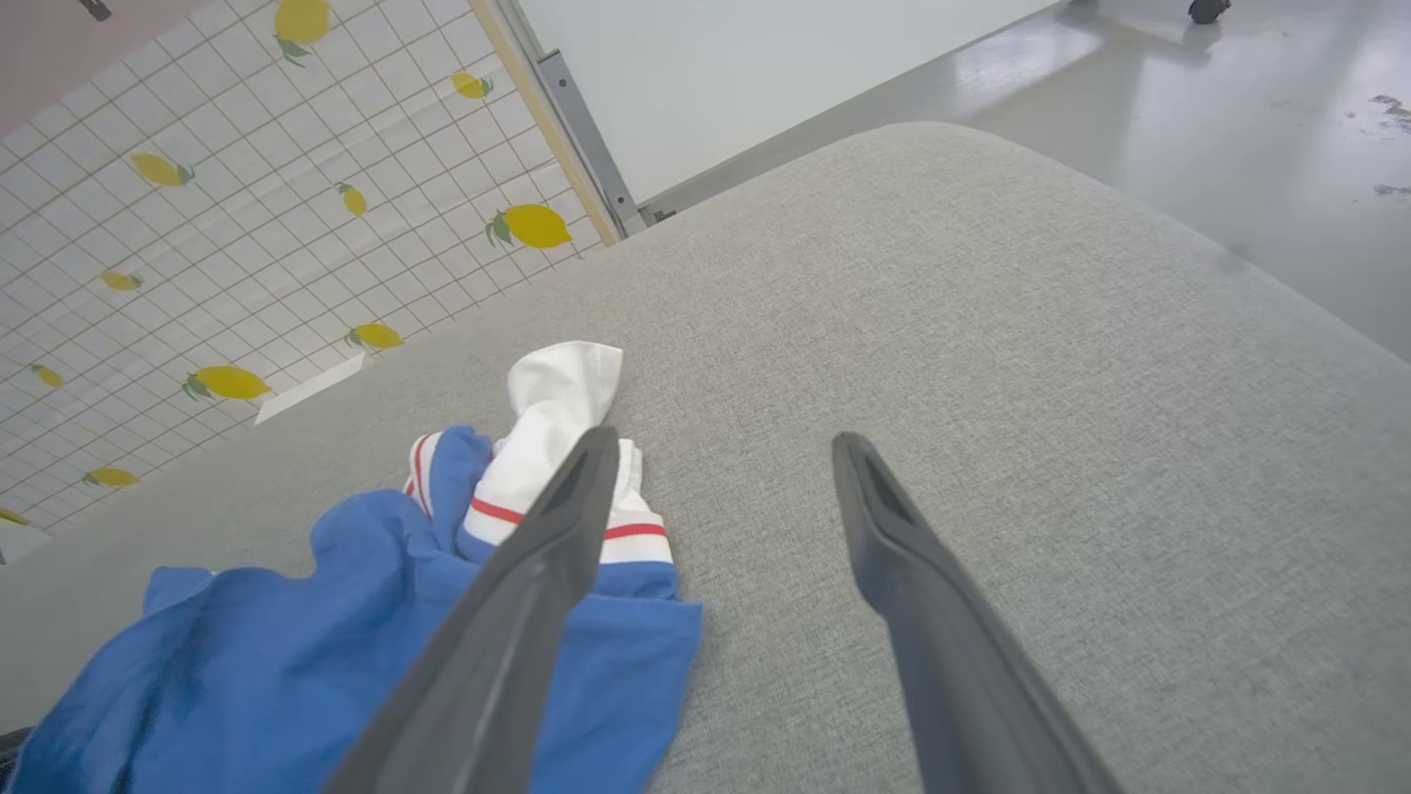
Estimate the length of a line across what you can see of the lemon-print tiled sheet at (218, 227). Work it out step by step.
True size: about 49.9 cm
Edges: (127, 56), (300, 381)
Size in the image = sqrt((300 - 127)^2 + (381 - 56)^2) = 368 px
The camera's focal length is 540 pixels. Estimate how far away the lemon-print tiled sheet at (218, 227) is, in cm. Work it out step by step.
Depth = focal length * true size / size in the image = 540 * 49.9 / 368 = 73.2 cm
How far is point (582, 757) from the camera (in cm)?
17.5
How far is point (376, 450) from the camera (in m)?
0.34
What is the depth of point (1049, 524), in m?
0.19
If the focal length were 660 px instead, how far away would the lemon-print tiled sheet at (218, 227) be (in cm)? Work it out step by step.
Depth = focal length * true size / size in the image = 660 * 49.9 / 368 = 89.5 cm
